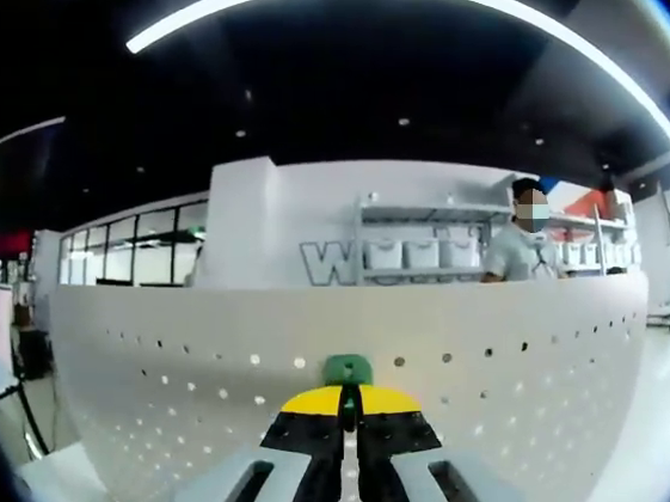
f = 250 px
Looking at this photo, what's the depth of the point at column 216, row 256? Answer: roughly 2492 millimeters
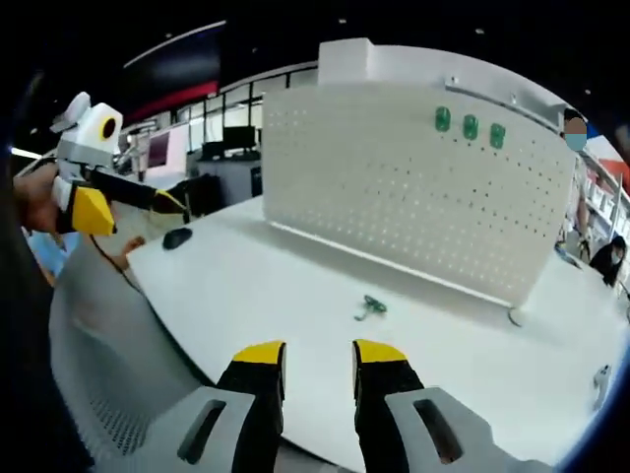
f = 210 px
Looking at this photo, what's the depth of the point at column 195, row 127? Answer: roughly 4278 millimeters
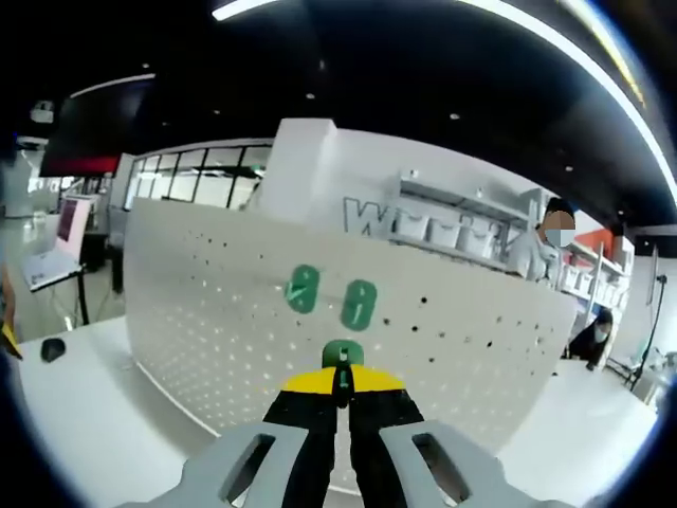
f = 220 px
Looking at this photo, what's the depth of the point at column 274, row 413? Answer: roughly 63 millimeters
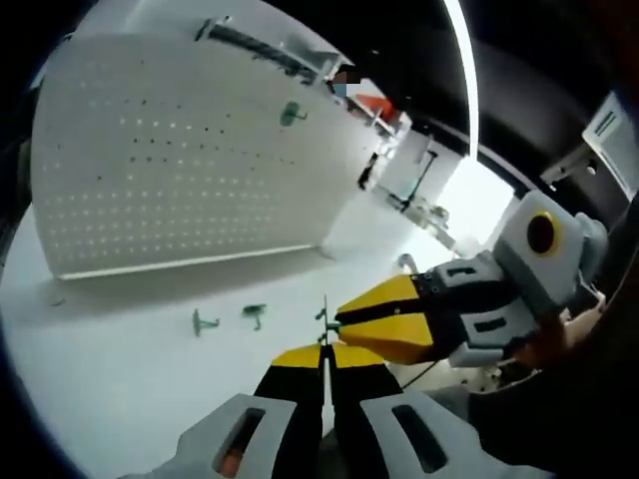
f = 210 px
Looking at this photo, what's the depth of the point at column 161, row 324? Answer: roughly 233 millimeters
